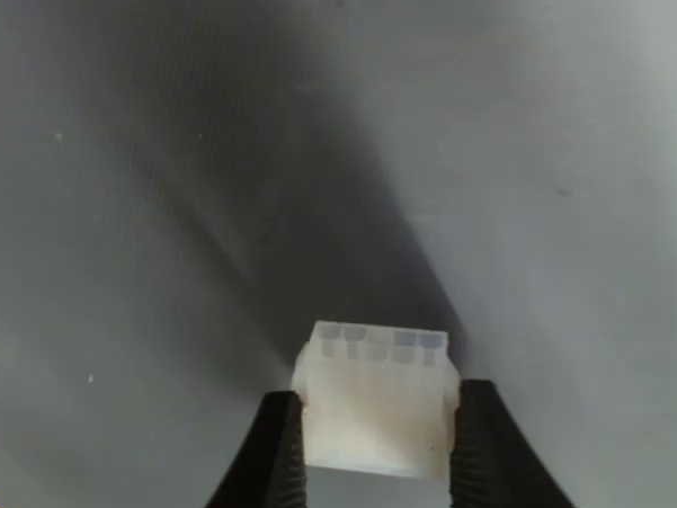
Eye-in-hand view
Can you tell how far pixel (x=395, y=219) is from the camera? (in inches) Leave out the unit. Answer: 4.6
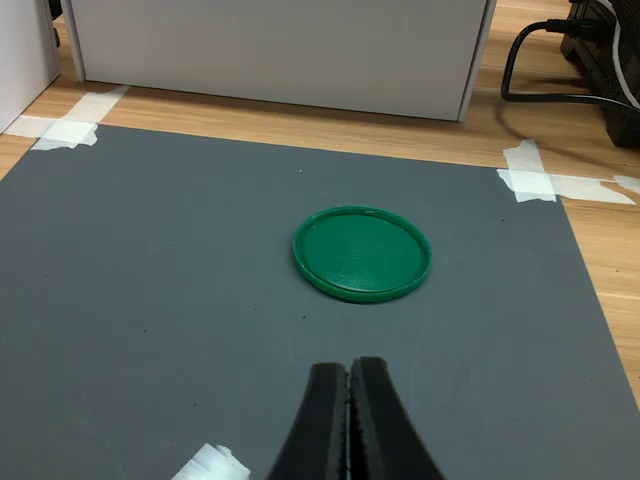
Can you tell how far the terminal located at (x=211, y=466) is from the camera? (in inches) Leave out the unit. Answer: 10.7
